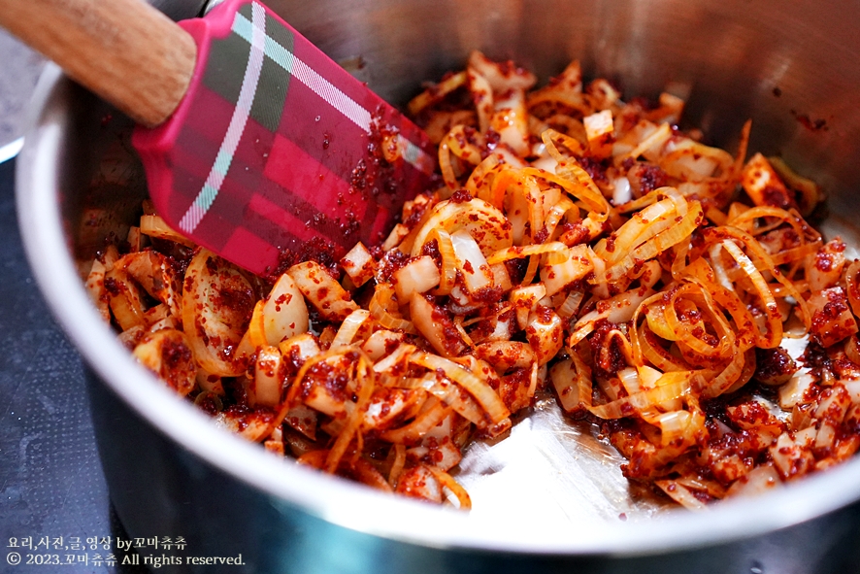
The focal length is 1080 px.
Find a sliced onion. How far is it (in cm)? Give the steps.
Location: (215, 312)
Edges: (210, 252), (221, 376)
Apparent size = √((221 − 210)² + (376 − 252)²) = 124 px
Physical size ≈ 3.1 cm
Distance = focal length × physical size / apparent size = 1080 × 3.1 / 124 = 27.0 cm
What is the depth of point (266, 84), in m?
0.26
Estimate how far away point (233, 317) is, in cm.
27.2
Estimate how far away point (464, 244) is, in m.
0.29
